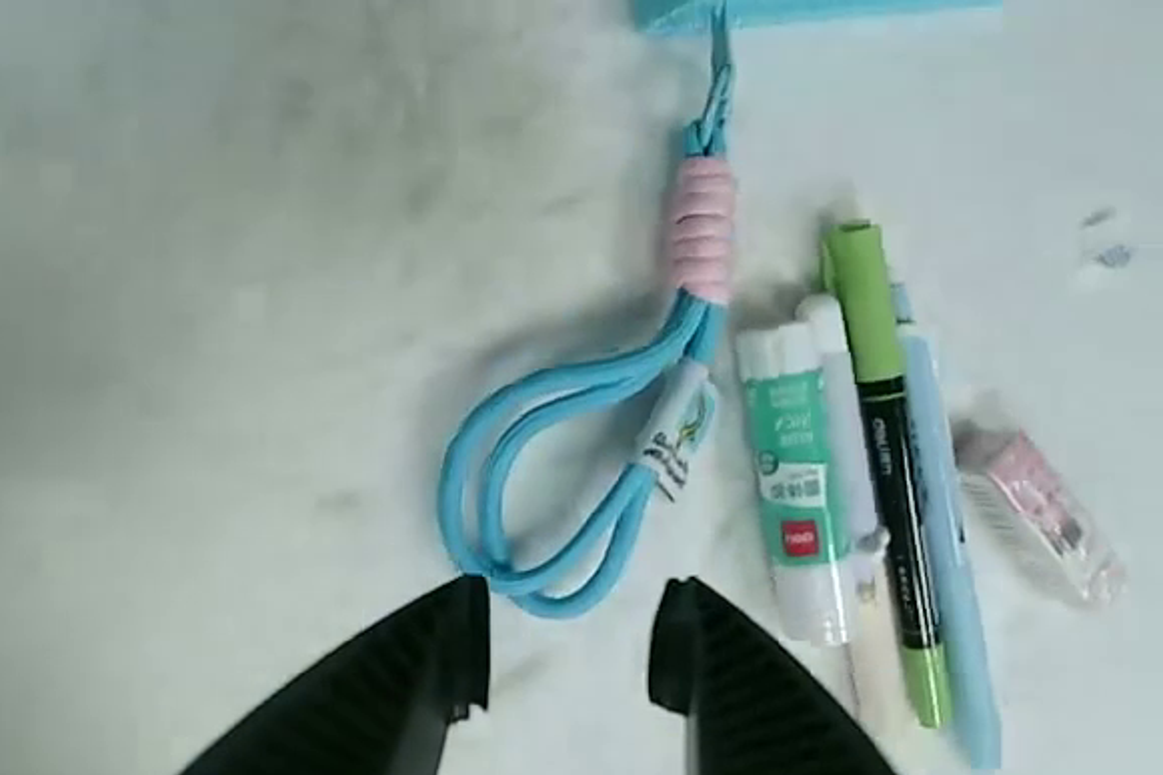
Q1. How far should the jaws open to grab the small pink eraser at (x=1033, y=511)?
A1. It's about 24mm across.

Q2. At what distance from the camera does the small pink eraser at (x=1033, y=511) appear?
A2. Depth: 259mm.

